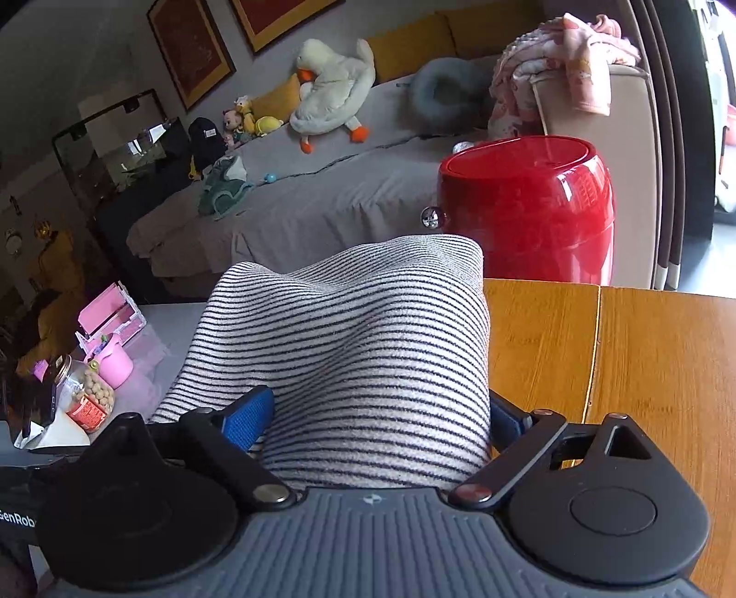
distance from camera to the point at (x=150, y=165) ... 214.3 centimeters
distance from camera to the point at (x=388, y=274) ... 13.8 centimeters
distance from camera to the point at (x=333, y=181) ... 106.7 centimeters
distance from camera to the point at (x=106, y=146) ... 186.5 centimeters
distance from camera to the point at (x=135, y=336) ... 76.9 centimeters
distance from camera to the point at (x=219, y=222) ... 137.7 centimeters
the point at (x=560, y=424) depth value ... 7.8 centimeters
